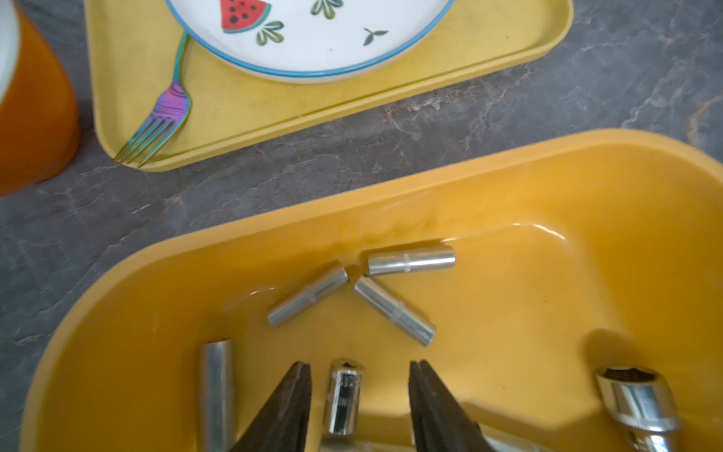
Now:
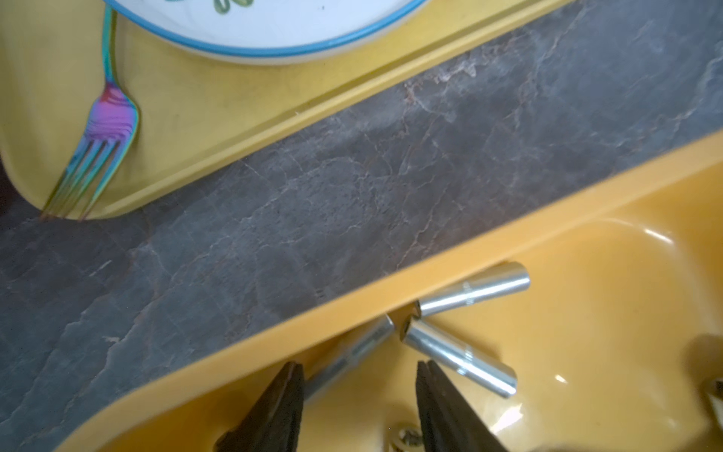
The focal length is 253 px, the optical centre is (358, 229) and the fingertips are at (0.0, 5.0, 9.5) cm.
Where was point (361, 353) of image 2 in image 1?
[320, 294]
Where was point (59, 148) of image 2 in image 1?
[132, 121]
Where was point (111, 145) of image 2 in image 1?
[167, 122]
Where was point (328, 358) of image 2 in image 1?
[295, 296]
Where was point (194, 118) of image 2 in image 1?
[228, 112]
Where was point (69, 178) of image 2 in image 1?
[135, 140]
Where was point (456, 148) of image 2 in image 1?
[418, 159]
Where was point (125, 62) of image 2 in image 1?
[188, 70]
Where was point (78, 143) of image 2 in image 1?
[145, 119]
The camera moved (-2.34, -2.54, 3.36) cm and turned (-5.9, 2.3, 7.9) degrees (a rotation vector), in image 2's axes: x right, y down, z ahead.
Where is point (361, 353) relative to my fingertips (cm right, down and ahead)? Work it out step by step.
Match in image 1: (320, 294)
Lens distortion: small
Without the rotation = (320, 294) rotated by (5.9, -2.3, -7.9) degrees = (318, 272)
Shift in y = 272 - 353 = -81 px
Pixels from centre = 272 - 229 = 43 px
Depth = (focal length · move down - pixels from centre · move ahead) / shift = (253 · (-2.54) - 43 · 3.36) / (-81) = (-642.62 - 144.48) / (-81) = -787.1 / (-81) = 9.7 cm
Right of the camera ≈ 0.1 cm
Down from the camera ≈ 4.5 cm
From the fingertips = (right, down, depth) - fingertips = (0.1, 4.5, 9.7) - (0.0, 5.0, 9.5) = (0.1, -0.5, 0.2) cm
Between the fingers? yes
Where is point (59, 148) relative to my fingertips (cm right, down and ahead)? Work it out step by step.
Match in image 1: (132, 121)
Lens distortion: small, but non-square pixels can throw off triangulation
Depth by eye ≈ 11.5 cm
Right of the camera ≈ -13.7 cm
Down from the camera ≈ -3.5 cm
From the fingertips = (right, down, depth) - fingertips = (-13.7, -3.5, 11.5) - (0.0, 5.0, 9.5) = (-13.7, -8.5, 2.0) cm
Between the fingers? no
